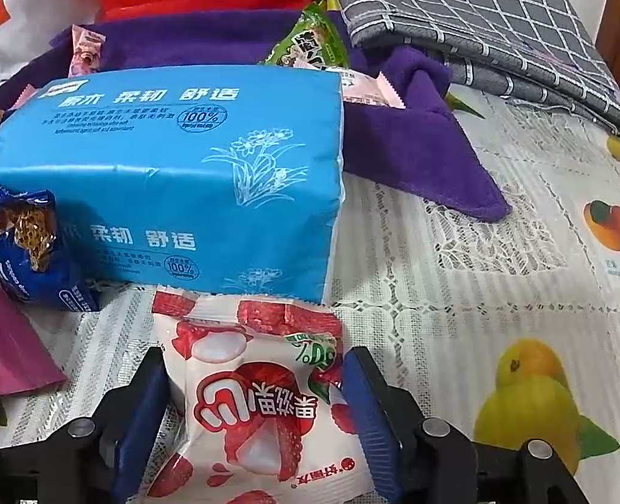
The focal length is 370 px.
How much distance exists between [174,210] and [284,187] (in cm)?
3.6

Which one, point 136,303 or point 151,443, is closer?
point 151,443

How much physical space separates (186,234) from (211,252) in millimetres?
11

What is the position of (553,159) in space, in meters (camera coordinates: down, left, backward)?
(-0.070, -0.189, -0.234)

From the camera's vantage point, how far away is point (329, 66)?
23.0 cm

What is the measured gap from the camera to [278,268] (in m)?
0.124

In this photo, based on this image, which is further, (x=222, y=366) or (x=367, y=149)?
(x=367, y=149)

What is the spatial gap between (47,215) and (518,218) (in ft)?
0.721

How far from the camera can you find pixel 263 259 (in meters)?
0.121

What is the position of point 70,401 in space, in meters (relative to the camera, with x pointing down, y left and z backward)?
(0.053, 0.083, -0.103)

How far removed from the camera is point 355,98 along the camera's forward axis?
0.211 m

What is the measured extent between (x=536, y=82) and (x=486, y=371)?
28.7cm

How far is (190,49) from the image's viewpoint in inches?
11.85

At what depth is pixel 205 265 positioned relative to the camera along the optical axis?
12.6 centimetres

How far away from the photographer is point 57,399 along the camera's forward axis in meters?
0.103

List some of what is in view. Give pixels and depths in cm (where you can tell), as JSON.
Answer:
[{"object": "blue tissue pack", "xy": [177, 176], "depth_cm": 10.0}, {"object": "lychee snack packet", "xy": [258, 411], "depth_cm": 9.2}, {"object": "lace tablecloth", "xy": [491, 273]}]

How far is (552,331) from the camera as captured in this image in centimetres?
13.8

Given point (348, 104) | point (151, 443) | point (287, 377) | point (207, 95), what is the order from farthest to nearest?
point (348, 104)
point (207, 95)
point (287, 377)
point (151, 443)
